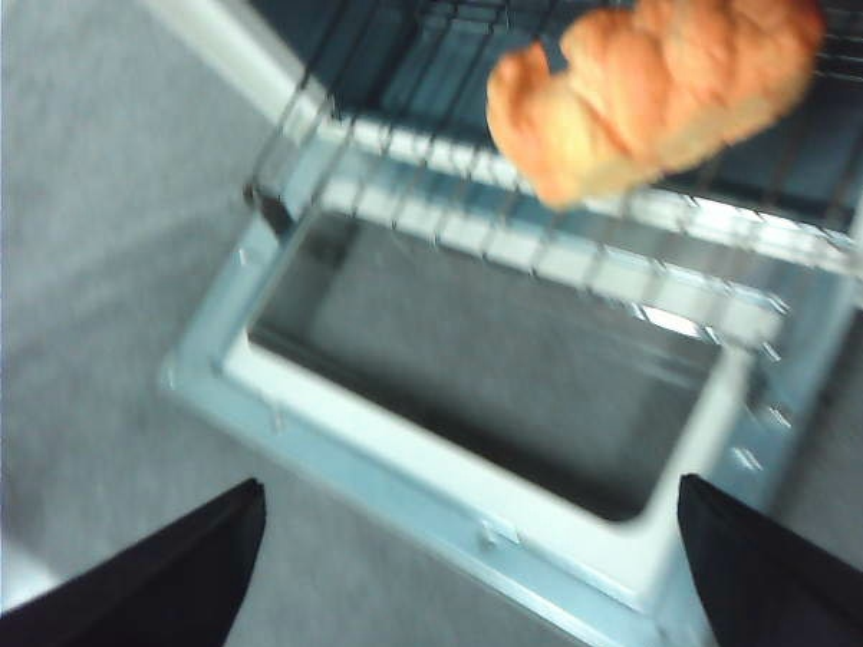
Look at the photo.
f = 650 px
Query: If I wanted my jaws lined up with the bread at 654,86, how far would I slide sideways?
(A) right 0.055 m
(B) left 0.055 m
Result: A
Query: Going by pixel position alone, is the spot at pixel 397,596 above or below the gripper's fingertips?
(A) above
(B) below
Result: B
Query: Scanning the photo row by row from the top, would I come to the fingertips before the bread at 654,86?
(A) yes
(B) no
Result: B
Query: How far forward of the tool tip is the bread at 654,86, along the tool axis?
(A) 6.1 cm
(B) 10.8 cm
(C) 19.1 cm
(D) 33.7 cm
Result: B
